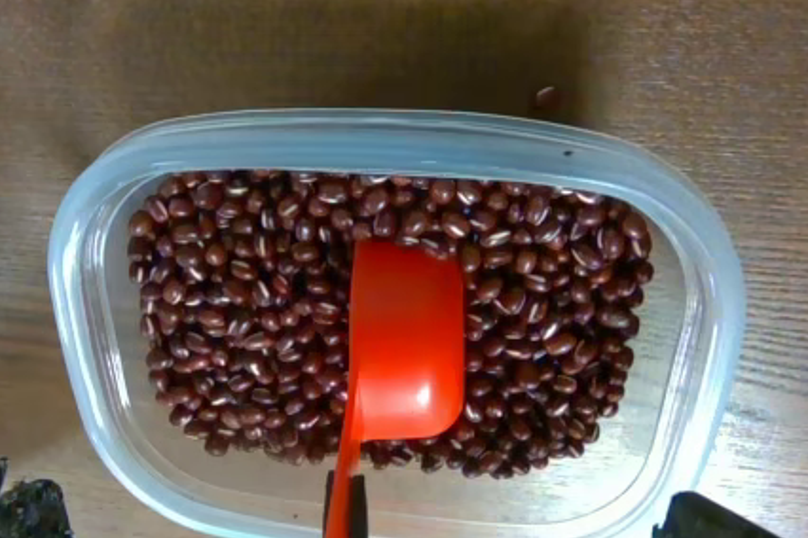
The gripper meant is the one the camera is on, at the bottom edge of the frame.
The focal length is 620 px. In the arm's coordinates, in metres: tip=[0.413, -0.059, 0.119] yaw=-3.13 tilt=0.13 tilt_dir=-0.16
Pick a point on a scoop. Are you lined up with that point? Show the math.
Scoop: at (406, 285)
Spot straight below the gripper: (404, 338)
Offset right in the image ≈ 0.000 m
Offset up in the image ≈ 0.010 m
Image right, in the arm's axes = (cos(yaw), sin(yaw)) = (cos(-3.13), sin(-3.13)) = (-1.000, -0.012)
Image up, in the arm's axes = (-sin(yaw), cos(yaw)) = (0.012, -1.000)
Move = offset right * image right + offset up * image up = 0.000 * (-1.000, -0.012) + 0.010 * (0.012, -1.000) = (0.000, -0.010) m
Target = tip + move = (0.413, -0.059) + (0.000, -0.010) = (0.413, -0.069) m
Length of the move = sqrt(0.000^2 + (-0.010)^2) = 0.010 m
Lined up (within 0.02 m)? 0.010 < 0.02, so yes
